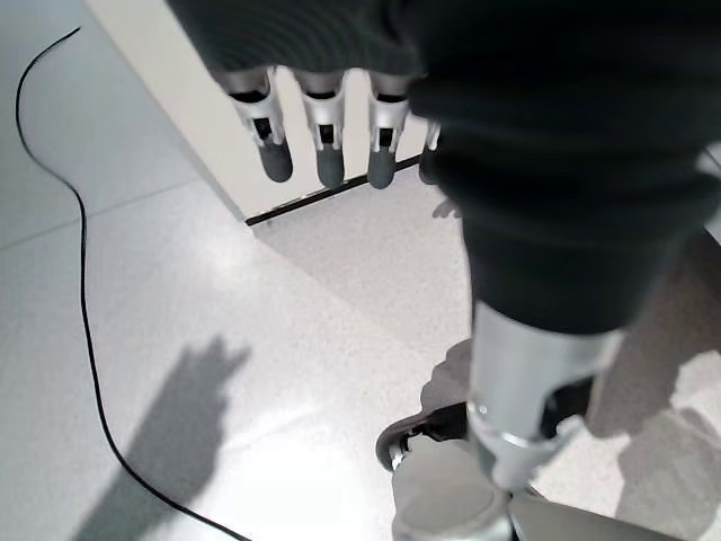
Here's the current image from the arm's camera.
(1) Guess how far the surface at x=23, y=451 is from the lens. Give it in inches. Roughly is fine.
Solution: about 22 inches
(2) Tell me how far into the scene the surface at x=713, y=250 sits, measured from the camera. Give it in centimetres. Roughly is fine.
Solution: about 52 centimetres
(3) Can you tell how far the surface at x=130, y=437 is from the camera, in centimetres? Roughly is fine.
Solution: about 54 centimetres
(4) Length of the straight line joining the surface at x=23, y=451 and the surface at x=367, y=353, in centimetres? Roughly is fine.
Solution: about 57 centimetres
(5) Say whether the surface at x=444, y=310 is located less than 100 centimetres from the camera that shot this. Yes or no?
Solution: yes
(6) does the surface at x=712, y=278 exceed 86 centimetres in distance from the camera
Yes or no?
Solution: no
